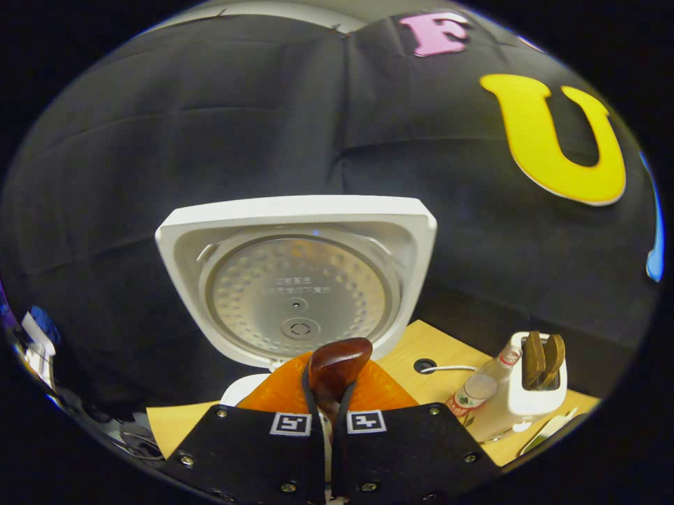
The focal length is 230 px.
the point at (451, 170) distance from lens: 42.7 centimetres
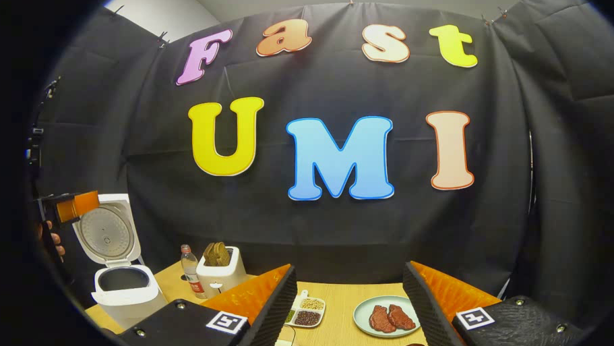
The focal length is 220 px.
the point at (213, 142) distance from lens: 78.9 centimetres
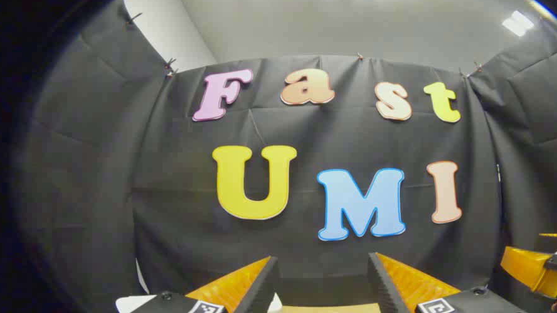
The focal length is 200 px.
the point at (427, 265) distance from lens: 60.1 centimetres
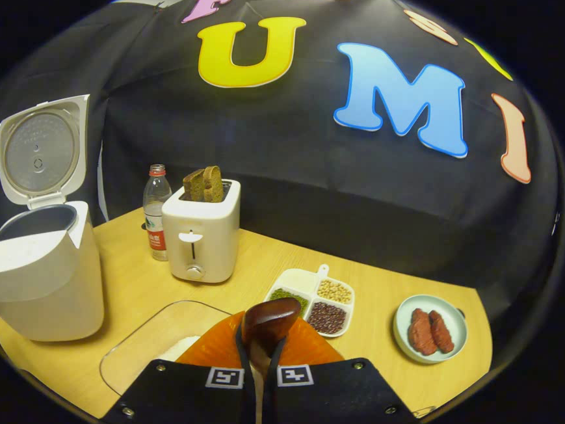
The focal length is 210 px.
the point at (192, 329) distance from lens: 25.5 centimetres
